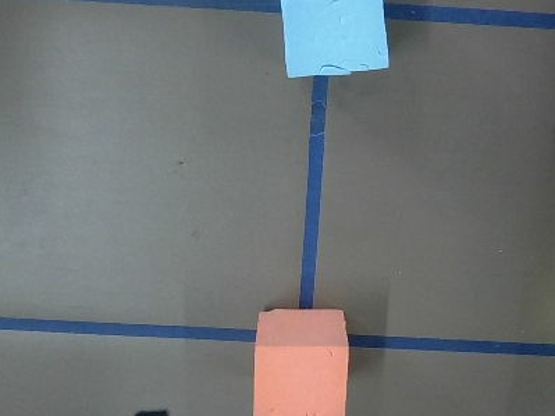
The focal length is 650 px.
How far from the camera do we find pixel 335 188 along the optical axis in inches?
17.70

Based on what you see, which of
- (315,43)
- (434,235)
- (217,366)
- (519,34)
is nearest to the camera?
(315,43)

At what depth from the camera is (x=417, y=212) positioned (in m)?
0.45

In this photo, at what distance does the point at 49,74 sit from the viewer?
43.6 cm

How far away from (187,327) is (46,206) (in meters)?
0.13

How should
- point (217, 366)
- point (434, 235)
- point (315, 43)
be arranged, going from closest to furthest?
point (315, 43) < point (434, 235) < point (217, 366)

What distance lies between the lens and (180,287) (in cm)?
47.5

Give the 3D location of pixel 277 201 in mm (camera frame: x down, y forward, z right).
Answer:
(-5, 454, 0)

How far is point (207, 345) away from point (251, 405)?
5.9cm

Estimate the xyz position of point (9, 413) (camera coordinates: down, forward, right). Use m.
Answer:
(0.157, 0.511, -0.204)

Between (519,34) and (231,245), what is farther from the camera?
(231,245)

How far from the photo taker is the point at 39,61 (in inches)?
17.09

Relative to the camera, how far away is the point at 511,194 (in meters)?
0.45

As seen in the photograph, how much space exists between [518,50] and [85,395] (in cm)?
40.0

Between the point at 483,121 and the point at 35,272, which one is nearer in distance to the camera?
the point at 483,121

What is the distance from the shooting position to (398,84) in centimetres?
42.7

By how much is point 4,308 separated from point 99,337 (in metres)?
0.07

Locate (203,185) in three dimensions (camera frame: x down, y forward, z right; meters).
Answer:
(-0.016, 0.453, -0.051)

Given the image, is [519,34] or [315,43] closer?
[315,43]

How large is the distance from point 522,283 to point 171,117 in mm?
276

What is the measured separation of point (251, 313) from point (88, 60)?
0.21 metres

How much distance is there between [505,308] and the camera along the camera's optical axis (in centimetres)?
46.9

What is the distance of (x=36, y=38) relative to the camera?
0.43 m
